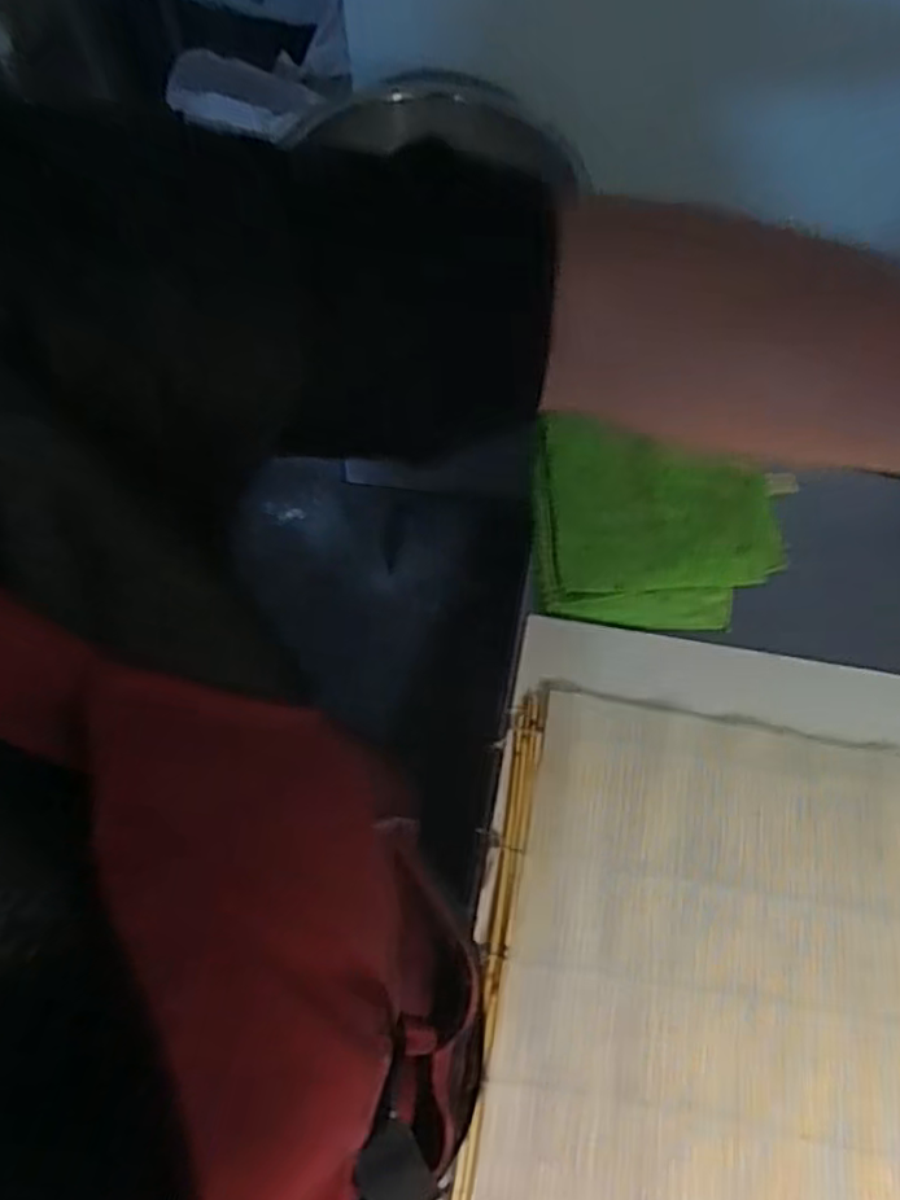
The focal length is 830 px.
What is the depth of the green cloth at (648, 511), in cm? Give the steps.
Edges: (533, 490), (796, 490)
Real size ≈ 23.3 cm
Size in pixels = 796 - 533 = 263 px
Distance = focal length * real size / size in pixels = 830 * 23.3 / 263 = 73.5 cm
